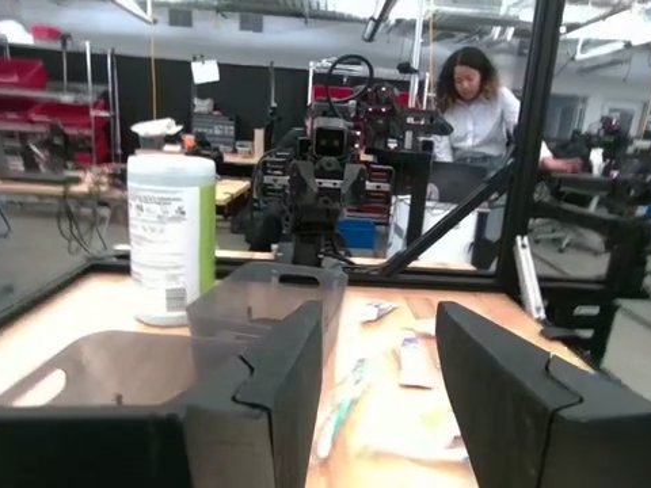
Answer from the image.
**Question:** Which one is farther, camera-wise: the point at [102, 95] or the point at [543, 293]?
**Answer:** point at [102, 95]

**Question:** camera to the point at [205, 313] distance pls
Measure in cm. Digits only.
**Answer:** 46.9

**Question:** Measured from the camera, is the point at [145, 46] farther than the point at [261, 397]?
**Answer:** yes

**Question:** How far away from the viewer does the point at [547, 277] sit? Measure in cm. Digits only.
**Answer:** 80.4

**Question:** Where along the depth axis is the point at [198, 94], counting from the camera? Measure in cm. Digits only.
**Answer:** 442.1

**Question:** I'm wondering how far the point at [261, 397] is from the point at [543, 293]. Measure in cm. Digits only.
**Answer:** 81.7

